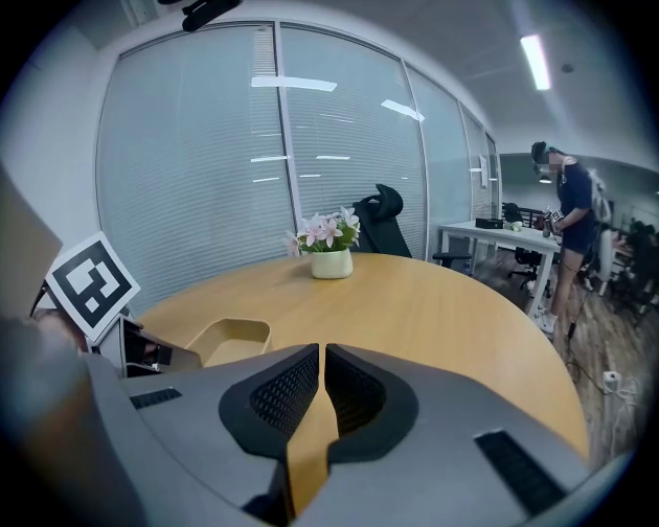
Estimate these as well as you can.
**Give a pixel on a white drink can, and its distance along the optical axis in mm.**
I can't answer that: there isn't a white drink can in the photo.

**Looking at this photo, would you say the spot at pixel (414, 311) is nearer to the camera than the spot at pixel (369, 135)? Write 1 for yes and 0 for no.**
1

**container visible? Write 1 for yes and 0 for no.**
1

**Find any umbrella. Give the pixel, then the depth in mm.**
No umbrella in view, so I can't say.

**Length of the straight line joining the spot at pixel (448, 161) and the spot at pixel (415, 249)? In mm, please.**
~997 millimetres

